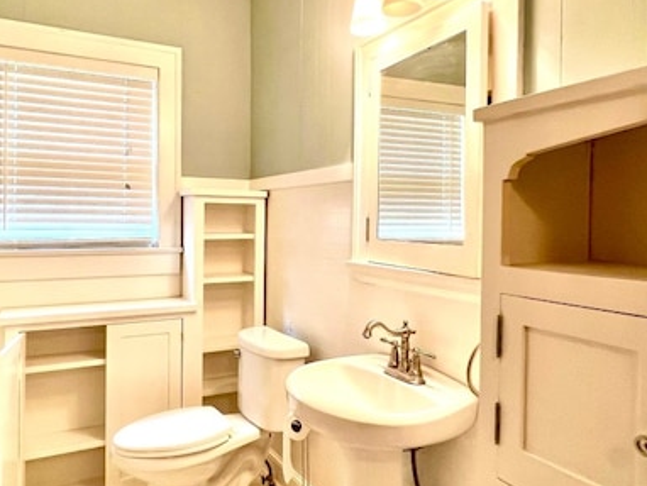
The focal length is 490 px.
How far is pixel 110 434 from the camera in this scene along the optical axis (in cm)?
218

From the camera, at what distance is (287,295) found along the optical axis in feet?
7.75

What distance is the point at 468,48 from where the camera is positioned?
51.9 inches

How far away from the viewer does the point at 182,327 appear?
2.33 m

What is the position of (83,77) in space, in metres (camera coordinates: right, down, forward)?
(-1.19, -0.82, 2.29)

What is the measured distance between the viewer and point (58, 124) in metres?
2.24

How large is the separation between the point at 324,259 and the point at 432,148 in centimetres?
74

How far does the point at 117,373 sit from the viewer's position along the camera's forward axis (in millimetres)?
2192

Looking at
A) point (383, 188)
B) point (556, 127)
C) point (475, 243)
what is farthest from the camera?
point (383, 188)

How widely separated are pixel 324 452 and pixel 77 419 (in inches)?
48.1

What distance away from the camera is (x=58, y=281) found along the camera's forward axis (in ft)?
7.40

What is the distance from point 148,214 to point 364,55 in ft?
4.56

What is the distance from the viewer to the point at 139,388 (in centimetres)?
225

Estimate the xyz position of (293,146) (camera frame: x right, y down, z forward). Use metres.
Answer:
(-0.15, -0.46, 2.28)

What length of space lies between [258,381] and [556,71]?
1.64 meters

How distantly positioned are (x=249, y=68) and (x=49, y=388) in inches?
76.3

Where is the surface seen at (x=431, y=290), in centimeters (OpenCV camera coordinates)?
(33, 14, 152)

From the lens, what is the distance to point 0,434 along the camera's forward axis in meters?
1.68

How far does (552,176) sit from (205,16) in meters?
2.20

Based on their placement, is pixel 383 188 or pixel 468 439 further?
pixel 383 188

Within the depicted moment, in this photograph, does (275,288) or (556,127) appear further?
(275,288)

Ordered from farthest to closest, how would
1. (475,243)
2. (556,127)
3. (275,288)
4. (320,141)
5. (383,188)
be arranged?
1. (275,288)
2. (320,141)
3. (383,188)
4. (475,243)
5. (556,127)
